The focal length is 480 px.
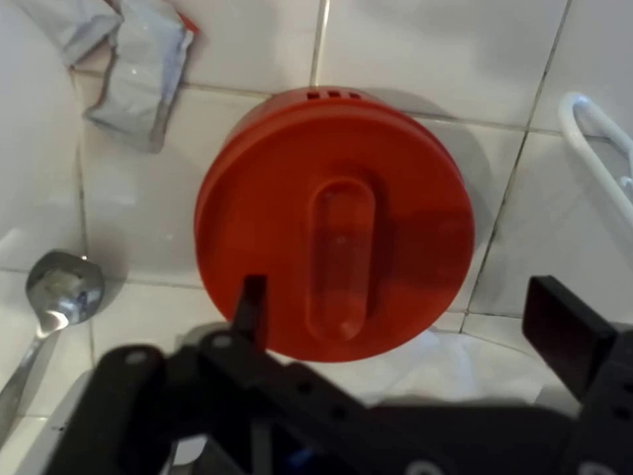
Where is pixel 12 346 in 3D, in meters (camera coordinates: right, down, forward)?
(-0.185, 0.066, 0.291)

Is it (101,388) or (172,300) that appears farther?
(172,300)

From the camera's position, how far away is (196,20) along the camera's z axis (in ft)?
0.715

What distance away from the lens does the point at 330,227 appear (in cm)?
18.5

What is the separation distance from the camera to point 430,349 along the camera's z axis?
29.3 centimetres

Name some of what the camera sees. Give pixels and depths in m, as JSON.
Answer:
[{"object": "spoon", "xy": [64, 287], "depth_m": 0.246}]

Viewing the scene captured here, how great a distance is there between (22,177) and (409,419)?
0.179 meters

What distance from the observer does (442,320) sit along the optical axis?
0.297 meters

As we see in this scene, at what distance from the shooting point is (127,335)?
0.291 metres

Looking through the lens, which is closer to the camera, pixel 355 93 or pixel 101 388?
pixel 101 388

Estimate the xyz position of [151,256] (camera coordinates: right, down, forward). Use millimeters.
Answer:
(-92, 10, 268)

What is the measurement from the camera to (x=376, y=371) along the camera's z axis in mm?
295

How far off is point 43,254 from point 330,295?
17.1 cm

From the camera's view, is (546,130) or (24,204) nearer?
(24,204)

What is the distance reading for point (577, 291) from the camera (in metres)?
0.291

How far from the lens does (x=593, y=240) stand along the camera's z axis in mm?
275

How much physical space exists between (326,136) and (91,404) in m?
0.118

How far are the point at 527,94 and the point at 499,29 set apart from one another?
1.37 inches
